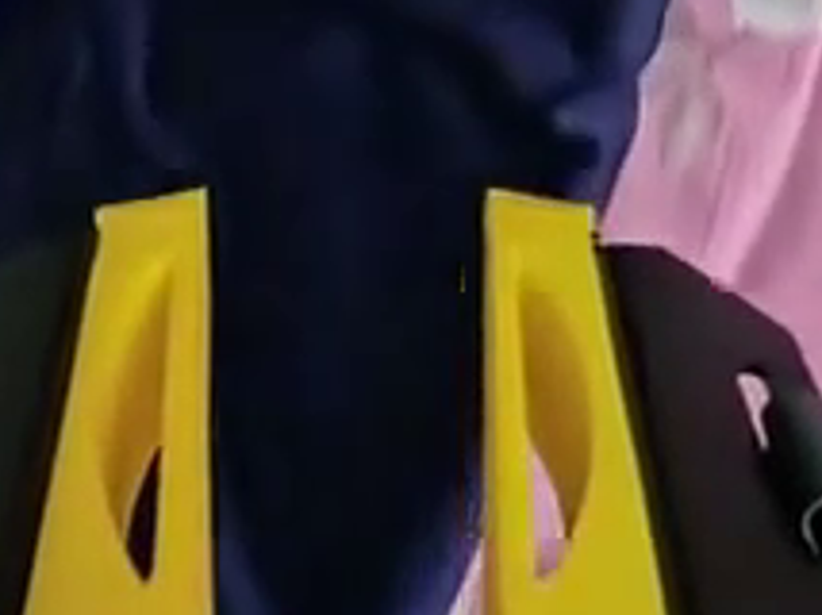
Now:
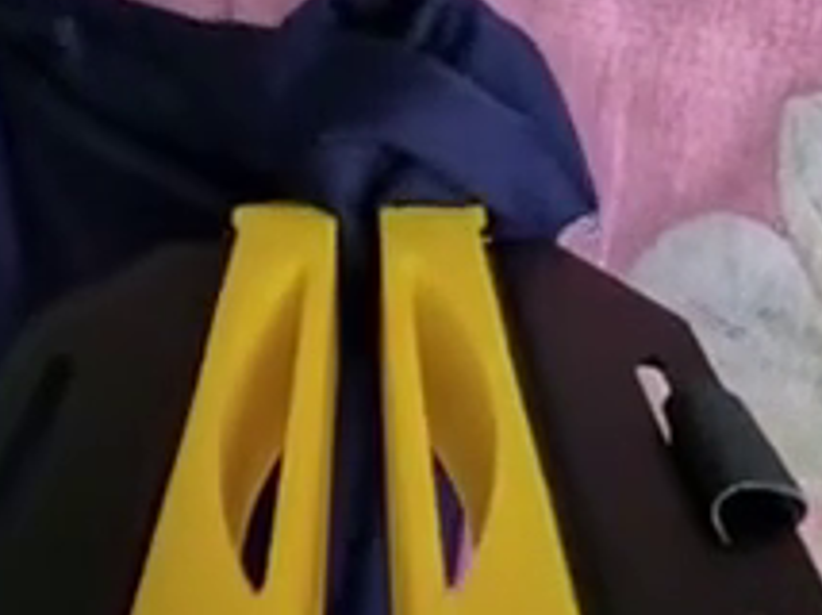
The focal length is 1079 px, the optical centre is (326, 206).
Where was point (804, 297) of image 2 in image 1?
out of view
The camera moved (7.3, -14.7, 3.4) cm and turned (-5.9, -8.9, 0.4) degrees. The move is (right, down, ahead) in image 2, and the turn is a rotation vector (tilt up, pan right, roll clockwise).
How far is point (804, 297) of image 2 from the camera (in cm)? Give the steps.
Match in image 1: out of view, so can't triangulate
Depth by eye ≈ 14.5 cm
